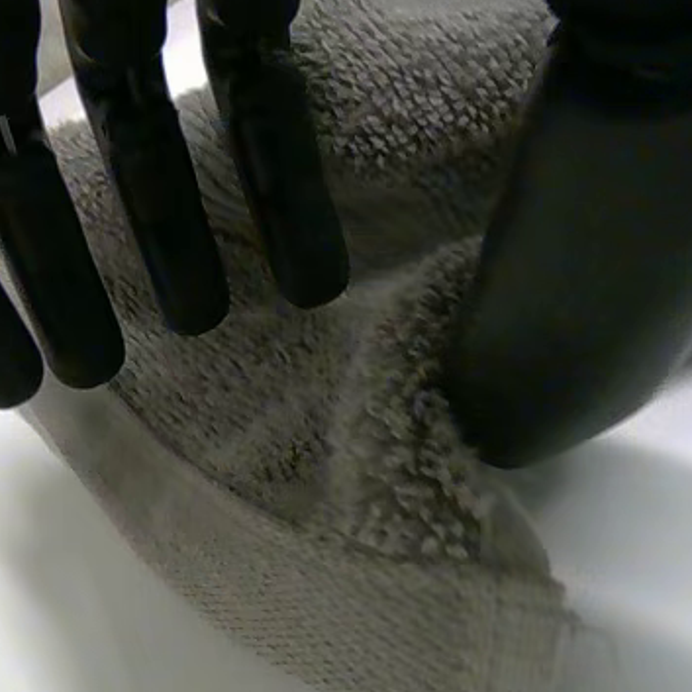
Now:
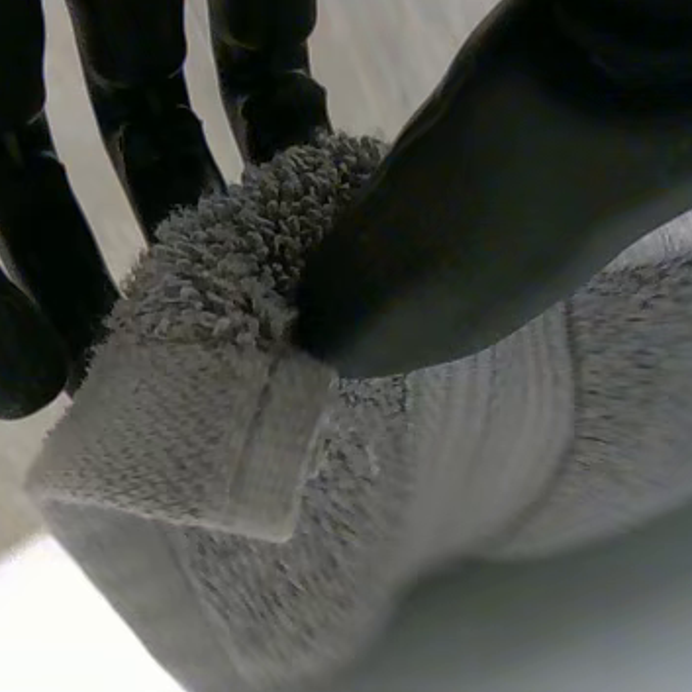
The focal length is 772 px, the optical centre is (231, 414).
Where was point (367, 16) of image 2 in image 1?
out of view
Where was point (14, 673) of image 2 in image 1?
out of view
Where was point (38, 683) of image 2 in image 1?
out of view
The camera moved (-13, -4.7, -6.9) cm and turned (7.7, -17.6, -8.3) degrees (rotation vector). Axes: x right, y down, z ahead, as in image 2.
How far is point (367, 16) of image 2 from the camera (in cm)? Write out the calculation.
Match in image 1: out of view, so can't triangulate
Estimated depth ≈ 67.1 cm
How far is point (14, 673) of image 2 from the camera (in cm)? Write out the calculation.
Match in image 1: out of view, so can't triangulate
Estimated depth ≈ 50.7 cm
